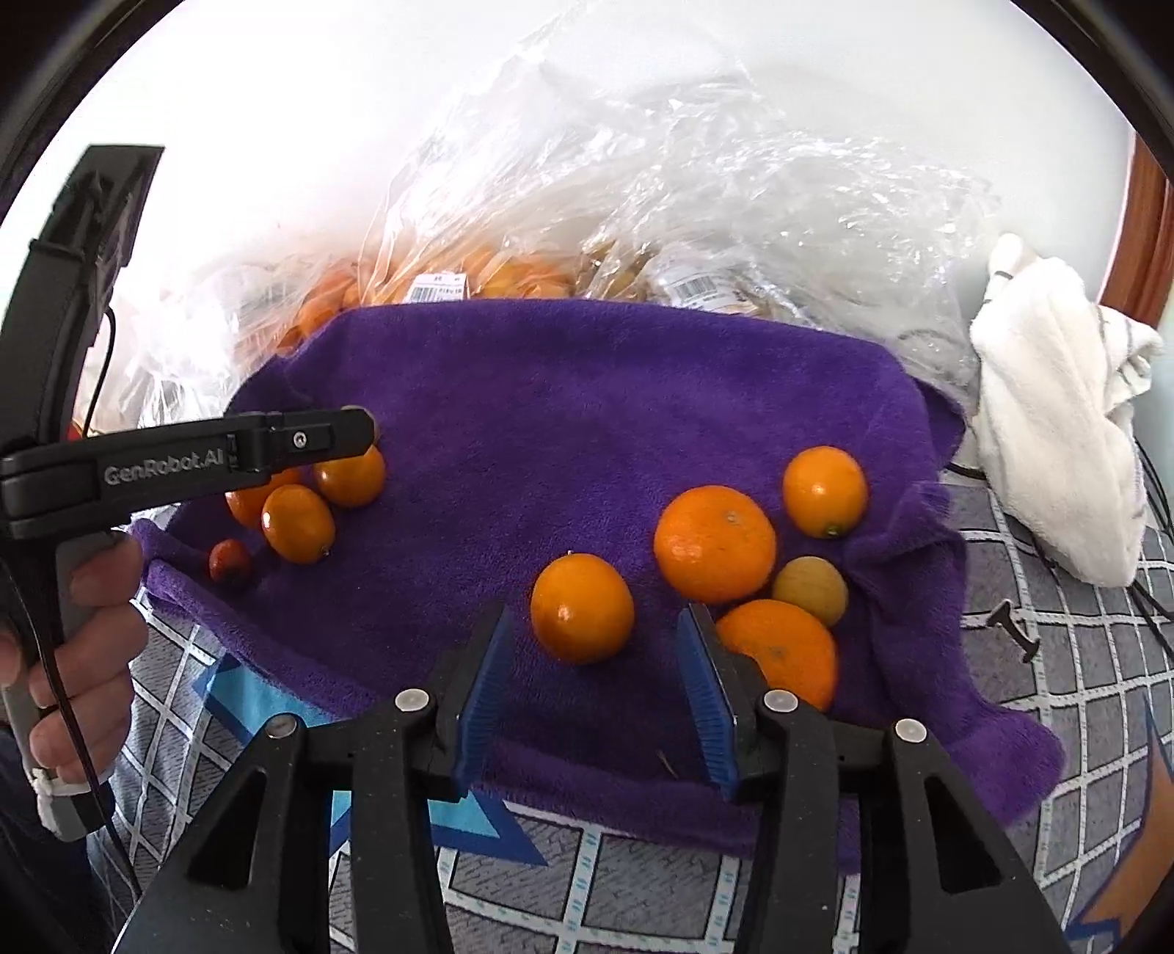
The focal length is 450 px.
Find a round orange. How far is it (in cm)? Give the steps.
Pixel: (582, 607)
Endpoints: (567, 555), (594, 662)
Apparent size = sqrt((594 - 567)**2 + (662 - 555)**2) = 110 px
Physical size ~ 3.2 cm
Depth = focal length * physical size / apparent size = 450 * 3.2 / 110 = 13.1 cm
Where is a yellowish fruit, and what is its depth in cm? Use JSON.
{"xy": [809, 589], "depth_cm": 12.7}
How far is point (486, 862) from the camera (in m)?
0.104
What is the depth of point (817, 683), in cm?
10.3
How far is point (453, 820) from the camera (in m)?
0.112
